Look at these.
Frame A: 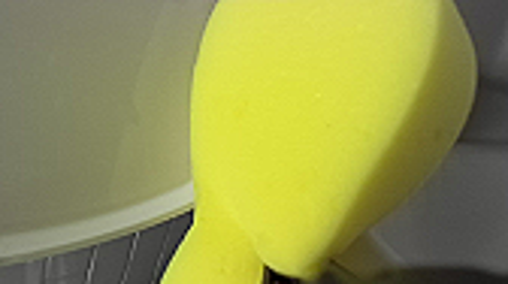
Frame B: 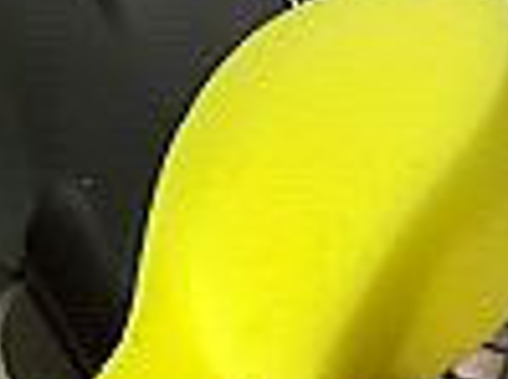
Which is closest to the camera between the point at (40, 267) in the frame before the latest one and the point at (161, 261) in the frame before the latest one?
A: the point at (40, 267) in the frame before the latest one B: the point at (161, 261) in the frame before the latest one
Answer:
A
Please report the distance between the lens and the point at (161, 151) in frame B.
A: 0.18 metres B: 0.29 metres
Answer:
B
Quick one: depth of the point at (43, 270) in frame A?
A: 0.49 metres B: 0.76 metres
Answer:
A
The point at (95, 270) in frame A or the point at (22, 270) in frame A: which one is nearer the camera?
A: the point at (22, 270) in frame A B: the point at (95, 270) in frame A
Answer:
A
